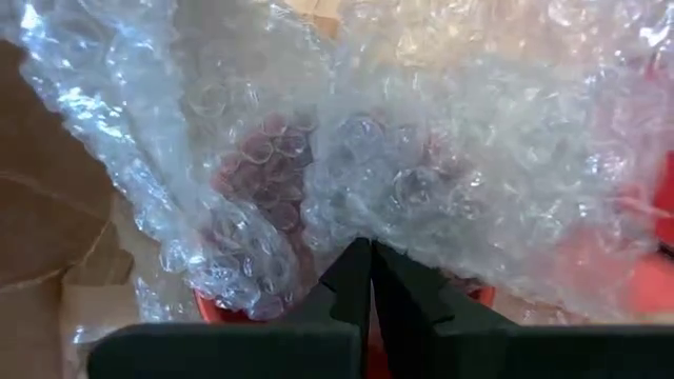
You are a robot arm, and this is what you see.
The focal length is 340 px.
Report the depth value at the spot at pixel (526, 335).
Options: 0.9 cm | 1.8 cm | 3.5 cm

3.5 cm

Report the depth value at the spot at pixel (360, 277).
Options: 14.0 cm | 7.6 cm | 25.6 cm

7.6 cm

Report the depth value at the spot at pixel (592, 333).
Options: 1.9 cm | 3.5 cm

3.5 cm

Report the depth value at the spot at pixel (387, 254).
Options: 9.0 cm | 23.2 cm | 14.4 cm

9.0 cm

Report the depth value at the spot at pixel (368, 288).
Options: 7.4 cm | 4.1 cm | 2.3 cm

7.4 cm

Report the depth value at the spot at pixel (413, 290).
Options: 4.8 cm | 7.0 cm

7.0 cm

